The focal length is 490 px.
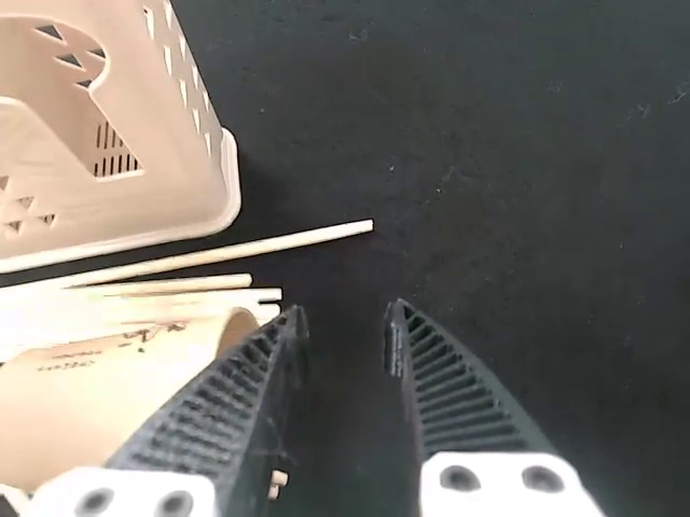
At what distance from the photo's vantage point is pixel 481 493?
7.4cm

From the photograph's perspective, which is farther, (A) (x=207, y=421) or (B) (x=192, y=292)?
(B) (x=192, y=292)

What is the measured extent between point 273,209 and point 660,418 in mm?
194

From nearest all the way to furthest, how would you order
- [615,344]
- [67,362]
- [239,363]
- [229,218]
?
[239,363] → [67,362] → [615,344] → [229,218]

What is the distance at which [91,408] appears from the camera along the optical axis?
150mm

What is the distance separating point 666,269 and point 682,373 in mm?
46

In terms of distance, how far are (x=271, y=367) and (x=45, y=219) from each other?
0.556 feet

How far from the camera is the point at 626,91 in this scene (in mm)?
264

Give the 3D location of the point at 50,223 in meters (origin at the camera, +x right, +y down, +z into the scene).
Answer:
(-0.134, -0.013, 0.228)

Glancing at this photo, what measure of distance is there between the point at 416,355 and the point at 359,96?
204 mm

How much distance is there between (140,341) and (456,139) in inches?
7.33

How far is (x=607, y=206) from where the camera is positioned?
0.236m

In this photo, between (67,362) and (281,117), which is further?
(281,117)

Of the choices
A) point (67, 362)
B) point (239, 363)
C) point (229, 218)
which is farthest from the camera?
point (229, 218)

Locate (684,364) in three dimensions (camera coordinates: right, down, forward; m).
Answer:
(0.142, 0.046, 0.202)

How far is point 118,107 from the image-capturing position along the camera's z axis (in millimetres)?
171

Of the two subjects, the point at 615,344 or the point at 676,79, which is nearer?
the point at 615,344

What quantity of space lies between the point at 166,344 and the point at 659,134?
0.833 ft

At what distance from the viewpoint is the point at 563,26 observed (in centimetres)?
28.9

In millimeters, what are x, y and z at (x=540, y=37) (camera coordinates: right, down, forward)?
(118, -126, 288)

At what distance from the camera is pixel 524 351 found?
0.692ft

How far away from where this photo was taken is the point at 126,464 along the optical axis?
0.083m

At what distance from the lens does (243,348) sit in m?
0.115
